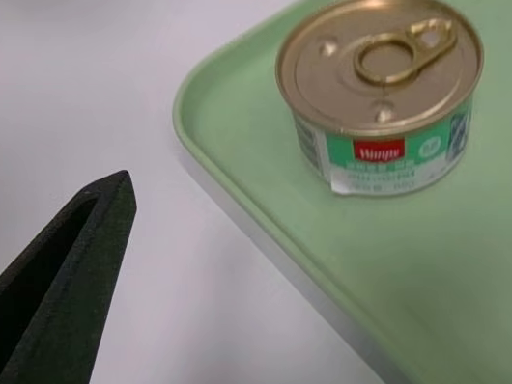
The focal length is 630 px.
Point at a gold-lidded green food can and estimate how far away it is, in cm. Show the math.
Position in the image: (383, 56)
Edge pixels: (295, 123), (482, 58)
Apparent size = √((482 − 295)² + (123 − 58)²) = 198 px
Real size ≈ 6.2 cm
Distance from the camera = focal length × real size / apparent size = 630 × 6.2 / 198 = 19.7 cm
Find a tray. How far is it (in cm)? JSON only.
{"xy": [472, 268], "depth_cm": 19.2}
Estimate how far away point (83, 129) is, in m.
0.257
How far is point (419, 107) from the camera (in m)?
0.188
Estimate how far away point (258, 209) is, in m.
0.205
